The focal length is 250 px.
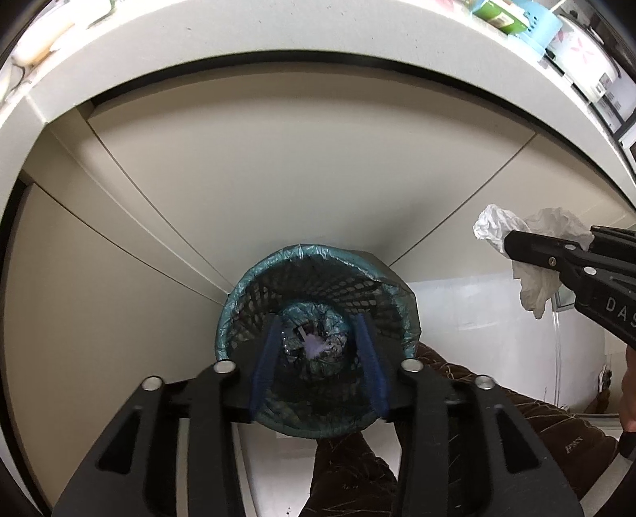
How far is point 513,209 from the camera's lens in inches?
11.76

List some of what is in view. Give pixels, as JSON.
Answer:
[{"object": "mesh waste bin", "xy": [320, 279]}]

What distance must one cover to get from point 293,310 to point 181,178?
0.405 m

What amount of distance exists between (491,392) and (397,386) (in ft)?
0.103

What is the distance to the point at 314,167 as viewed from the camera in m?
0.212

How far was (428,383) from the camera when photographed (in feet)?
0.210

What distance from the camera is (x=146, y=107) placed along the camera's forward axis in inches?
4.50

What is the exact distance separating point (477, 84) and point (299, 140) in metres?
0.137

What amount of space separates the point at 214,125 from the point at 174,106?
0.035m

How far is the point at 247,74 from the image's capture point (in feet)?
0.374

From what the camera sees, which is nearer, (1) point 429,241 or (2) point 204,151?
(2) point 204,151

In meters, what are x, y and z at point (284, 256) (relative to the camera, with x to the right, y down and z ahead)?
(-0.048, -0.002, 0.352)

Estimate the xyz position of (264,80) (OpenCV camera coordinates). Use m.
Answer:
(-0.032, -0.108, 0.121)

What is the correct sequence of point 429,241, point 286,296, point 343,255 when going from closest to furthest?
1. point 343,255
2. point 429,241
3. point 286,296

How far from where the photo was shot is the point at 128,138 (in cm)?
13.4

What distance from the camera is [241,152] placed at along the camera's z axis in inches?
7.14

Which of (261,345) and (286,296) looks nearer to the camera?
(261,345)

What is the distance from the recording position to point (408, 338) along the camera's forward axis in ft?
1.093
